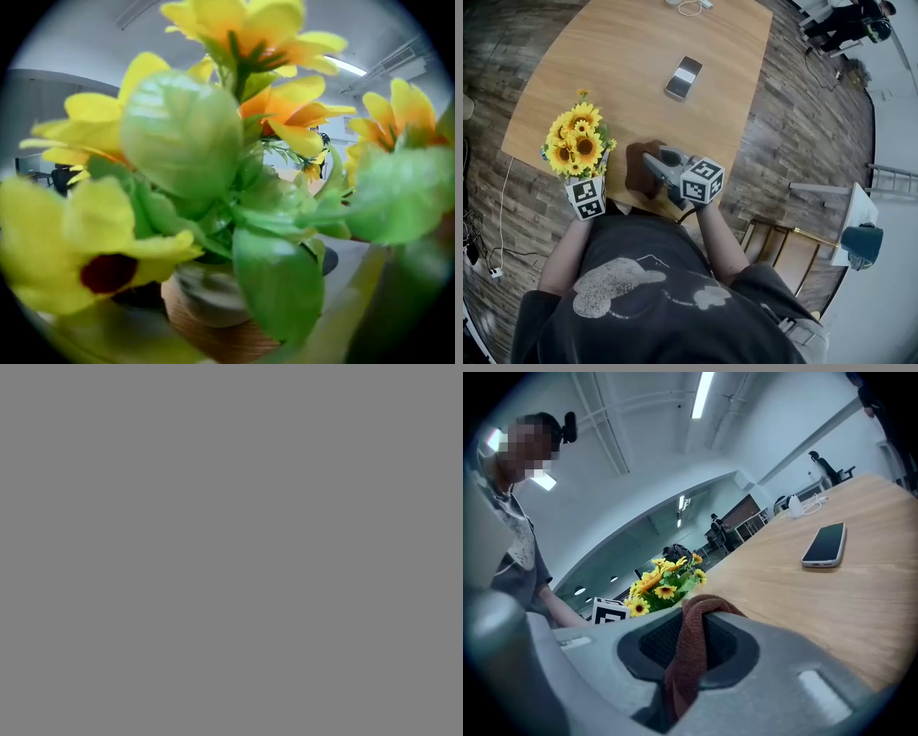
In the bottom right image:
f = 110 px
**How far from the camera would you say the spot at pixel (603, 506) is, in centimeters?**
189.0 cm

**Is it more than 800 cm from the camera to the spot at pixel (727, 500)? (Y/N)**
N

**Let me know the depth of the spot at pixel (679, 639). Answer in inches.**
3.3 in

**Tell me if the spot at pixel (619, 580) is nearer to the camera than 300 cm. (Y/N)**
N

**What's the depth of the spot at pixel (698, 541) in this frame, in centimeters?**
591.0 cm

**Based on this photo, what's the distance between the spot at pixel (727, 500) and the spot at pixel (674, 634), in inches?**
186.8 in

